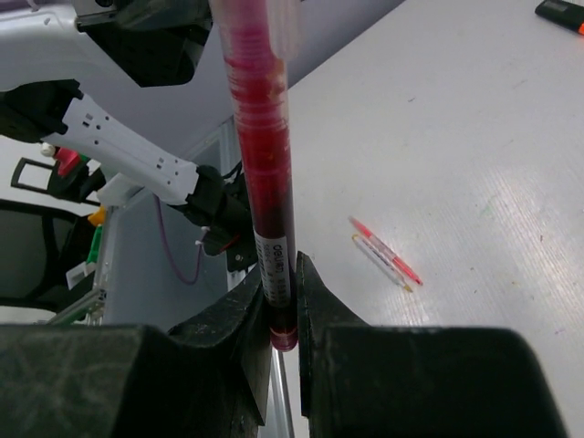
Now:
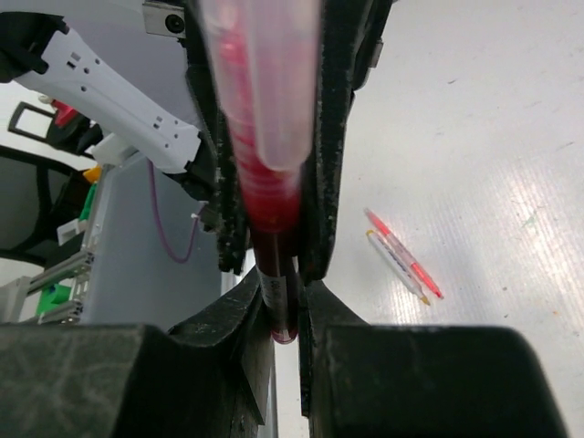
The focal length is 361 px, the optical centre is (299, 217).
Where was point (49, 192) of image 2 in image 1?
[55, 239]
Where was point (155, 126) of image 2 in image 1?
[158, 166]
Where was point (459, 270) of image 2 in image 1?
[433, 258]
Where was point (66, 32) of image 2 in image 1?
[81, 98]
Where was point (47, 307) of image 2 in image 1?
hidden
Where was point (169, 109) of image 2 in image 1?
[169, 151]
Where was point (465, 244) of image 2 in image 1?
[436, 235]
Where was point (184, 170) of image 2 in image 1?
[185, 202]
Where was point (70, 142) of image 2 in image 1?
[71, 191]
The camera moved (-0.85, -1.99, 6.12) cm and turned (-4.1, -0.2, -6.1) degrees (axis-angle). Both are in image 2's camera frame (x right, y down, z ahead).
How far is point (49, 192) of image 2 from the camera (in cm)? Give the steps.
In image 1: (55, 239)
Lens distortion: small
Corrected for the turn = (55, 239) rotated by (4.1, 0.2, 6.1) degrees = (57, 187)
Parallax in x = 57 - 49 = 8 px, too small to triangulate
Depth ≈ 137.9 cm
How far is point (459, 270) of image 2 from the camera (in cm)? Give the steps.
In image 1: (433, 258)
Lens distortion: small
Corrected for the turn = (433, 258) rotated by (4.1, 0.2, 6.1) degrees = (430, 246)
Parallax in x = 430 - 459 = -29 px
Pixels from centre = 430 - 299 = 131 px
Depth = (focal length · move right - pixels from centre · move ahead) / parallax = (361 · (-0.85) - 131 · 6.12) / (-29) = (-306.85 - 801.72) / (-29) = -1108.57 / (-29) = 38.2 cm
